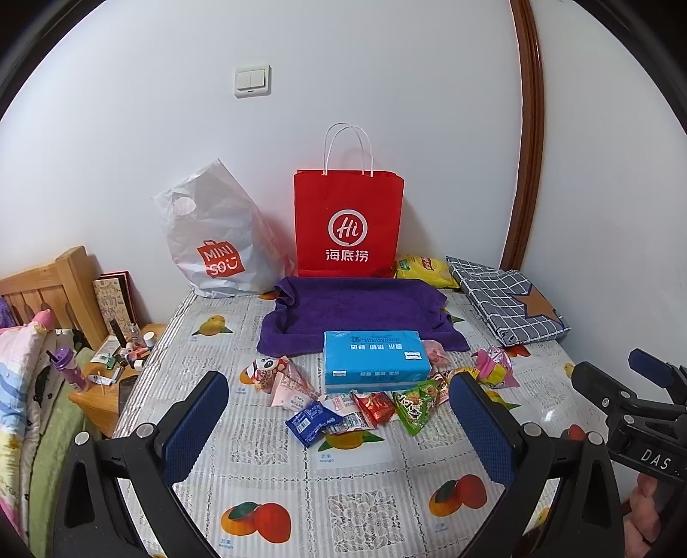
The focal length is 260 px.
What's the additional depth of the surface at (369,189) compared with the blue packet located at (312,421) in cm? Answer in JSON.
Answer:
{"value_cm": 19.1}
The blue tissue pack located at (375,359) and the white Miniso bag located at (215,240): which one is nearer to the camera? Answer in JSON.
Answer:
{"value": "blue tissue pack"}
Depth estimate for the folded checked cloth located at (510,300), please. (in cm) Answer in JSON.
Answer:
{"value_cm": 58.8}
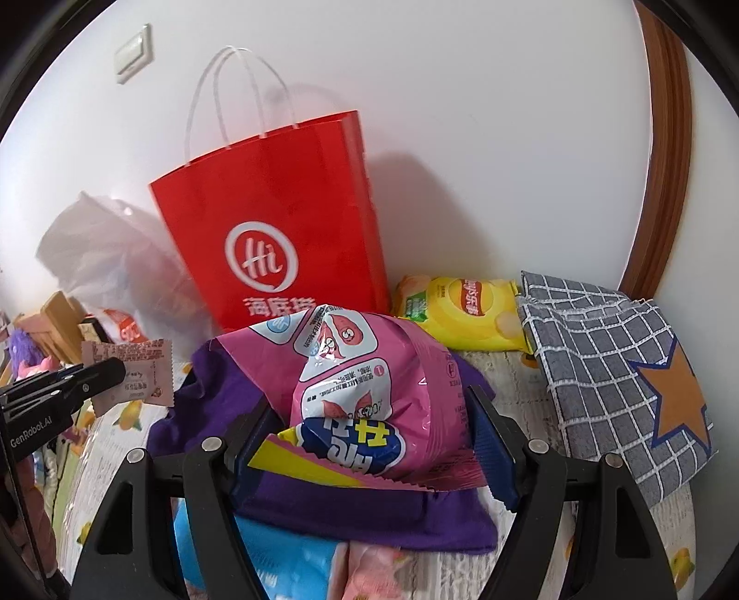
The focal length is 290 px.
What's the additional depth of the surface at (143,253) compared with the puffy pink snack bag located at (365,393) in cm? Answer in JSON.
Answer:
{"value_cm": 20.3}
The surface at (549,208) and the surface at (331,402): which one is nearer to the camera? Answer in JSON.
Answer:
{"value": "surface at (331,402)"}
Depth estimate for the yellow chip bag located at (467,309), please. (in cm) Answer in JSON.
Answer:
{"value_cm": 33.6}
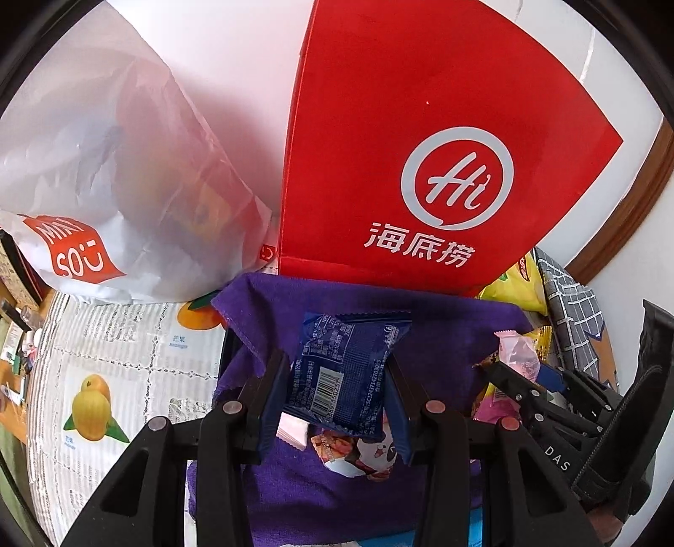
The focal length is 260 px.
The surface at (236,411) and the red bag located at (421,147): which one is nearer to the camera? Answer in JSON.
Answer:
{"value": "surface at (236,411)"}
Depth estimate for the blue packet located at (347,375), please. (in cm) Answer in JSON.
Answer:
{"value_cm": 10.8}
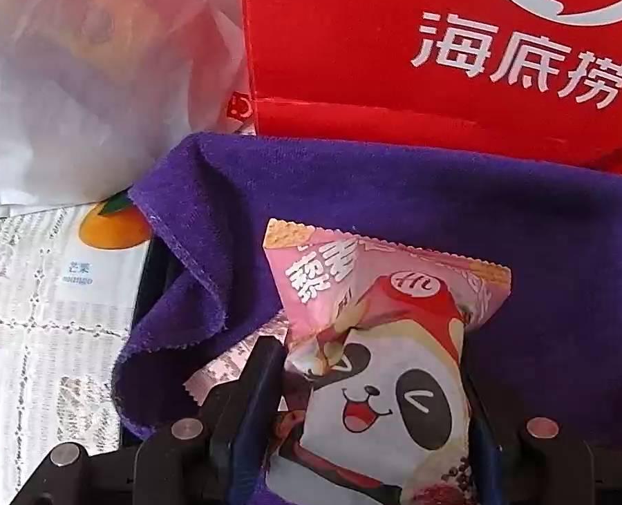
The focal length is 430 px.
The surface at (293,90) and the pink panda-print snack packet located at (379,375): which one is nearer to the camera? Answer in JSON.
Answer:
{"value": "pink panda-print snack packet located at (379,375)"}
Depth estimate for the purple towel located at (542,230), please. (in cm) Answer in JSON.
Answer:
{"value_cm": 19.9}
